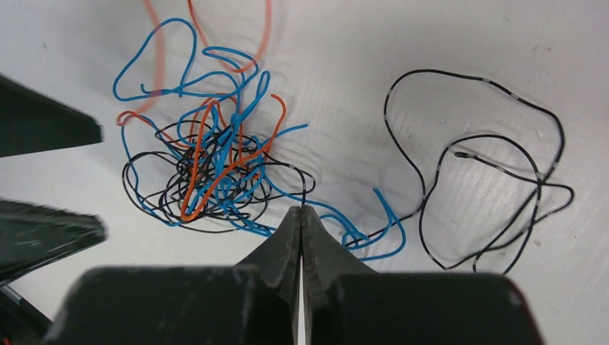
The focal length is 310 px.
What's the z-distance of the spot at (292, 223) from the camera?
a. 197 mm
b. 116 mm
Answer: b.
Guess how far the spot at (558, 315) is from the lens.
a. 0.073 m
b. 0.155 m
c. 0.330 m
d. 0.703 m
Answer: b.
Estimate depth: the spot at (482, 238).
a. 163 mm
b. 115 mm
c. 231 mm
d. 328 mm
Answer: a.
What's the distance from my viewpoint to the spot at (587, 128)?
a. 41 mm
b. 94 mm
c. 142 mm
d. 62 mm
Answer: c.
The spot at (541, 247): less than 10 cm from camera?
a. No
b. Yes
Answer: a.
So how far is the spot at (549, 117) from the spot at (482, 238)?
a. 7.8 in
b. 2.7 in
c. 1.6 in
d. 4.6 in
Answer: b.
